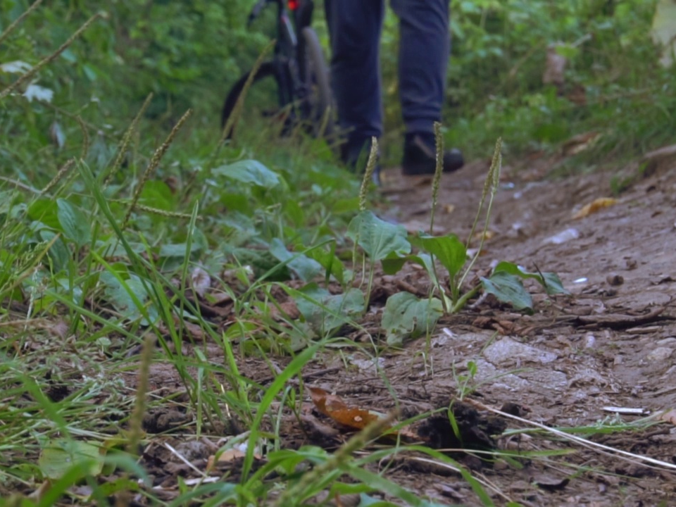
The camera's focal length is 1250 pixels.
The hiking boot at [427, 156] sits four hundred two centimetres from the camera.
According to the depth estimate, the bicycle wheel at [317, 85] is four hundred ninety-three centimetres from the camera.
